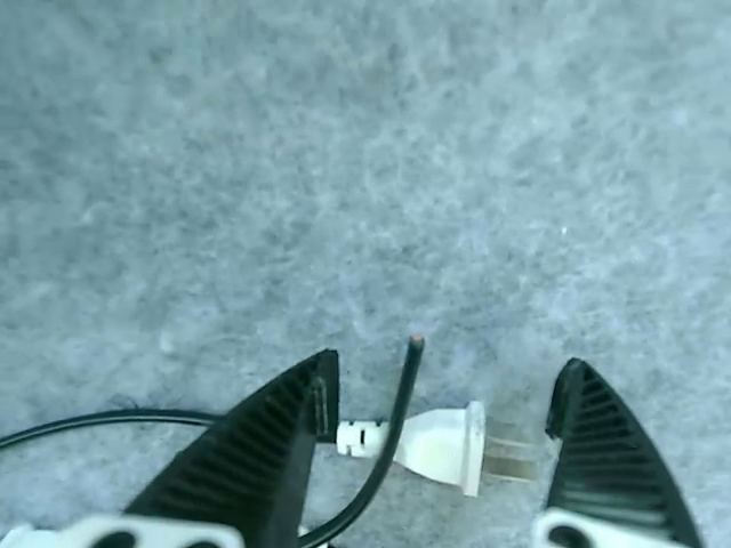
Input: Which is nearer to the camera, would you say: the spot at pixel 243,305 or the spot at pixel 377,82?
Output: The spot at pixel 377,82
Input: Could you estimate how far the spot at pixel 416,130 is from the camera (m)?
Output: 0.112 meters
Input: Determine whether the spot at pixel 438,458 is located at a distance greater than 0.09 meters from the camera. Answer yes or no.
Output: Yes
Input: I'm wondering how far the spot at pixel 491,518 is from the spot at pixel 33,516. Measure in m.
Output: 0.144 meters
